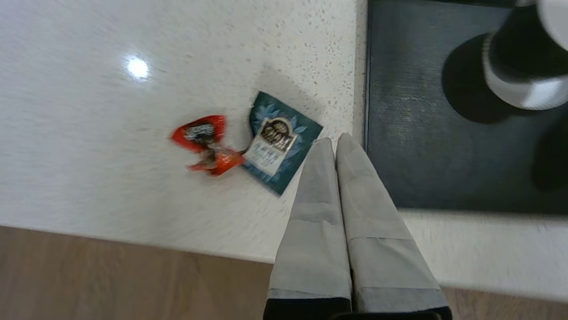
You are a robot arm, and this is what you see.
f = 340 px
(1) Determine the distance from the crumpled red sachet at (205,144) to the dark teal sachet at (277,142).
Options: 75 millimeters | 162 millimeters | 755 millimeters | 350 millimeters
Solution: 75 millimeters
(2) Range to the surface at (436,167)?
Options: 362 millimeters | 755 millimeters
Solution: 362 millimeters
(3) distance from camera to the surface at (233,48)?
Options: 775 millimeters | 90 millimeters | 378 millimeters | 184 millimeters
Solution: 378 millimeters
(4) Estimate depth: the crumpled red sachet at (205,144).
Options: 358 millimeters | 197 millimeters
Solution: 358 millimeters
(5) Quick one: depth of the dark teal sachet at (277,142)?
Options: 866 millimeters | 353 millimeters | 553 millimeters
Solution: 353 millimeters
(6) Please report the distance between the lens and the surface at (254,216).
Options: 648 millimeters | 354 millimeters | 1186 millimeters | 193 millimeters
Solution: 354 millimeters
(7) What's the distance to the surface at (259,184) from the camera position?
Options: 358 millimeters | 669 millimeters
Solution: 358 millimeters
